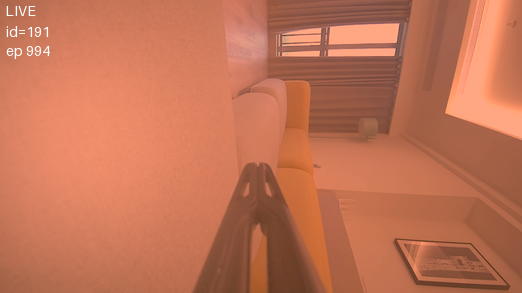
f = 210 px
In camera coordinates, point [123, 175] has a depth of 16.2 cm.
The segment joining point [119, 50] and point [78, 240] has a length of 13.9 cm.
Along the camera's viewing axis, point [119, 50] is 16.2 cm out.
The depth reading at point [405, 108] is 297.4 cm.
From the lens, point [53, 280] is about 10.7 cm away.
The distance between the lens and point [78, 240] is 12.3 cm.
